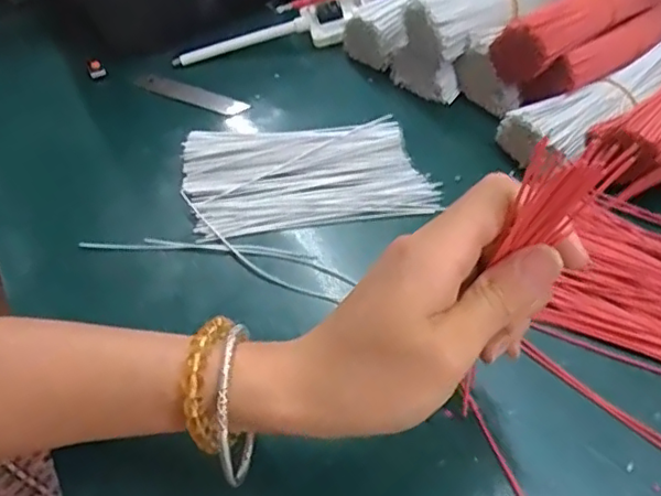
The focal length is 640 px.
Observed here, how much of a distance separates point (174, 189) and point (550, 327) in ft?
0.805

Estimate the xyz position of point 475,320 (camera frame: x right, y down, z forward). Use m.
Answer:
(0.050, 0.025, 0.223)

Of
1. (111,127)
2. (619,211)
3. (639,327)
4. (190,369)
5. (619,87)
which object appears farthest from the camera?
(111,127)

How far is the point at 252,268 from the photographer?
37.4cm

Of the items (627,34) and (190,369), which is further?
(627,34)

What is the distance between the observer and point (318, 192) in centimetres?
40.2

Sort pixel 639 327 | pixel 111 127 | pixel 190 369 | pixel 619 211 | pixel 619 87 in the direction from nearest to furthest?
1. pixel 190 369
2. pixel 639 327
3. pixel 619 211
4. pixel 619 87
5. pixel 111 127

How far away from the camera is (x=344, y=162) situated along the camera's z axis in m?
0.411

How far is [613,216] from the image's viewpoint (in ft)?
1.194

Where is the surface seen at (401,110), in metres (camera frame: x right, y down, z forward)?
(0.053, -0.102, 0.477)

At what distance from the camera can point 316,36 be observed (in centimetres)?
50.5

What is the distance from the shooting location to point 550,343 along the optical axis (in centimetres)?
32.0

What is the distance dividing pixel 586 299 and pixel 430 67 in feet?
0.650

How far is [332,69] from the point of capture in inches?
19.61

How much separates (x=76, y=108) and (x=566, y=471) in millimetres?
433

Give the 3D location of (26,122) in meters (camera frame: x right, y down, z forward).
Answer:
(-0.248, -0.102, 0.524)

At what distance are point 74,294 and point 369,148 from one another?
0.660 ft

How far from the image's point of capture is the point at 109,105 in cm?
49.4

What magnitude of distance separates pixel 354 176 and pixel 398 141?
0.039 metres

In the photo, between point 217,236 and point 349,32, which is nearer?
point 217,236

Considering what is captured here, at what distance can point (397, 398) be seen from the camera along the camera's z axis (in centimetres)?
22.5

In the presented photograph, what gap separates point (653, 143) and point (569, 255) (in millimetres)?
168
